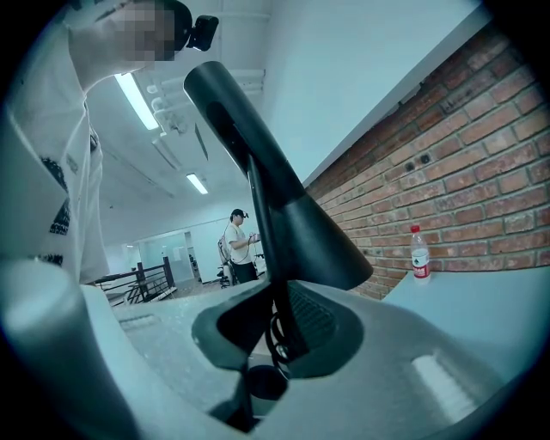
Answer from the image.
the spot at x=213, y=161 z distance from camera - 2828 mm.
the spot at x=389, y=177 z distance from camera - 457 mm.
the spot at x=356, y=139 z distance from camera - 506 mm.
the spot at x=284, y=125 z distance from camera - 952 mm.
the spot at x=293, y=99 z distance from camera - 720 mm.
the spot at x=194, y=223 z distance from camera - 4051 mm.
